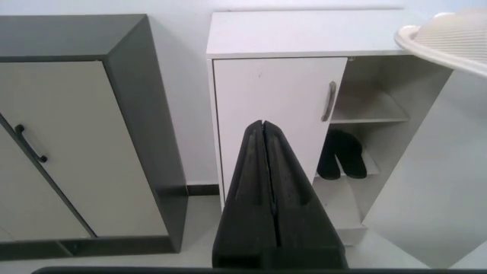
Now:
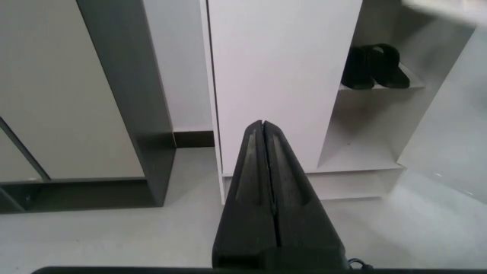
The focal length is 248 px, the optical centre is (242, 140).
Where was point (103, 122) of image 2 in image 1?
[142, 205]
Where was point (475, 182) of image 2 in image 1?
[414, 247]
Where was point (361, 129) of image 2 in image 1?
[337, 191]
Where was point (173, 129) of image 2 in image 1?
[186, 183]
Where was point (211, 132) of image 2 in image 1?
[217, 184]
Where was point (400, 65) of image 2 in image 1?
[365, 151]
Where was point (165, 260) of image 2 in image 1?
out of view
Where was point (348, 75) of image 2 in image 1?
[321, 167]
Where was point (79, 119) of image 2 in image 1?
[125, 204]
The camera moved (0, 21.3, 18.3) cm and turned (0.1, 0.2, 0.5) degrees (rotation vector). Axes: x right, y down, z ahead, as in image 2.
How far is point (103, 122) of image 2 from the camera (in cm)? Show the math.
In image 1: (142, 205)
Lens distortion: small
With the camera's turn undone = (142, 205) rotated by (-0.1, -0.2, -0.5) degrees = (142, 206)
Parallax in y = 206 − 122 = 84 px
Pixels from centre = 206 − 140 = 66 px
Depth = (focal length × move down − pixels from centre × move ahead) ÷ parallax = (248 × 21.3 − 66 × 18.3) ÷ 84 = (5282.4 − 1207.8) ÷ 84 = 4074.6 ÷ 84 = 48.5 cm
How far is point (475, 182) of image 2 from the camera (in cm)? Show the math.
In image 1: (414, 247)
Lens distortion: small
With the camera's turn undone = (414, 247) rotated by (-0.1, -0.2, -0.5) degrees = (414, 246)
Parallax in y = 246 − 182 = 64 px
Pixels from centre = 246 − 140 = 106 px
Depth = (focal length × move down − pixels from centre × move ahead) ÷ parallax = (248 × 21.3 − 106 × 18.3) ÷ 64 = (5282.4 − 1939.8) ÷ 64 = 3342.6 ÷ 64 = 52.2 cm
